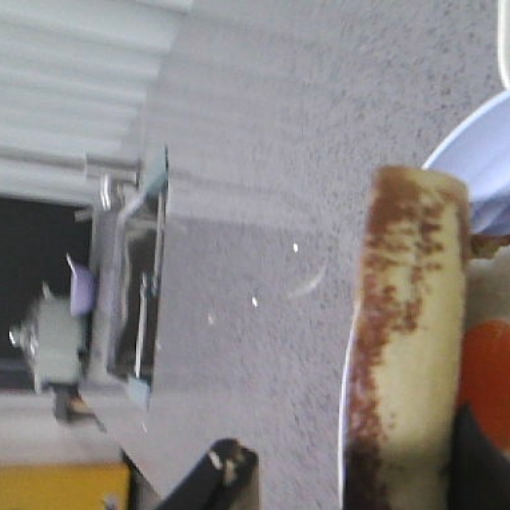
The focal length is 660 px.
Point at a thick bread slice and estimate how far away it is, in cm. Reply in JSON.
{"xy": [409, 319], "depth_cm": 10.9}
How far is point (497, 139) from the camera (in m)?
0.218
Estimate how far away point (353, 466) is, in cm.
10.9
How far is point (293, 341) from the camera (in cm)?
43.2
